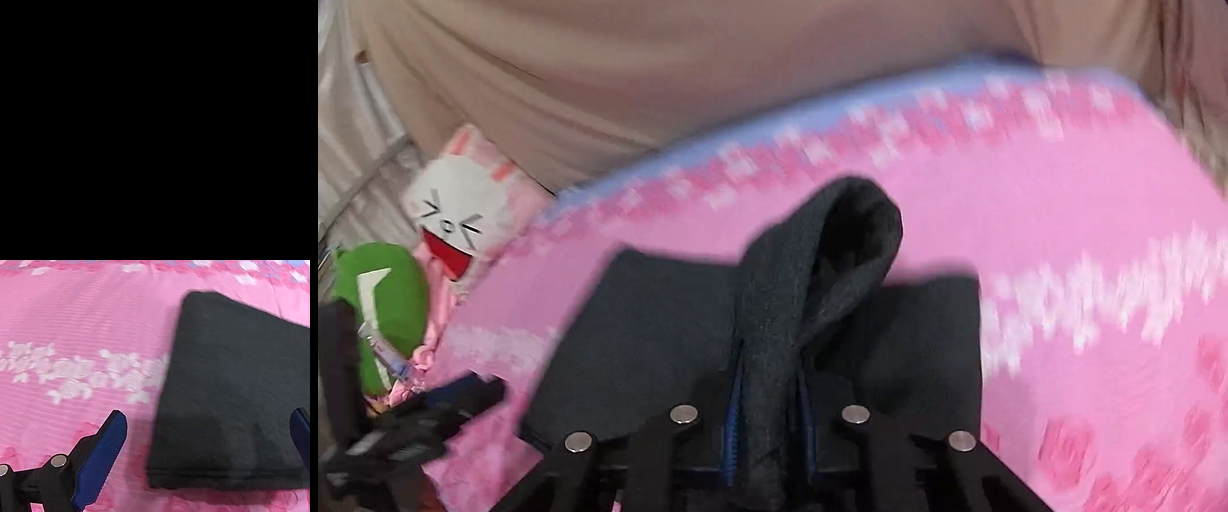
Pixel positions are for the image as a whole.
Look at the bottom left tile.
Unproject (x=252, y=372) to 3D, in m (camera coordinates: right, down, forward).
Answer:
(0.085, -0.010, 0.188)

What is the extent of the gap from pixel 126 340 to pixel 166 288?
0.111 meters

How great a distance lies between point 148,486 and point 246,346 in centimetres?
15.3

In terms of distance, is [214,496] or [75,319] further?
[75,319]

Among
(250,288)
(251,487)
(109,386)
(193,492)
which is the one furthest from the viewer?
(250,288)

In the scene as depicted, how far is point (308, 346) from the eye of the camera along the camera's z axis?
20.1cm

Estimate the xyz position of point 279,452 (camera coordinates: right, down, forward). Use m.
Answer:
(0.088, 0.053, 0.147)

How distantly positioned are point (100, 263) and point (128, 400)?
275 millimetres

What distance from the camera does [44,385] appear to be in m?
0.224

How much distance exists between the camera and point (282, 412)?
0.165 metres

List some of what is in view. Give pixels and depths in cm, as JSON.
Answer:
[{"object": "pink floral bed", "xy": [60, 310], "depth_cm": 28.9}, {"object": "dark charcoal pants", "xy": [245, 396], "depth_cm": 17.6}]

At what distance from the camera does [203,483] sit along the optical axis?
0.147 m

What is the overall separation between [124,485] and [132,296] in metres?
0.236

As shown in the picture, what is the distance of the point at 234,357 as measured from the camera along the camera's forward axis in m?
0.198

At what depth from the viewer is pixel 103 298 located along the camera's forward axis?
298 mm

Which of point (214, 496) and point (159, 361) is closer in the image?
point (214, 496)

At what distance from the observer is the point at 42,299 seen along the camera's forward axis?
0.306 metres

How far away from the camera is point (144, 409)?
8.14 inches
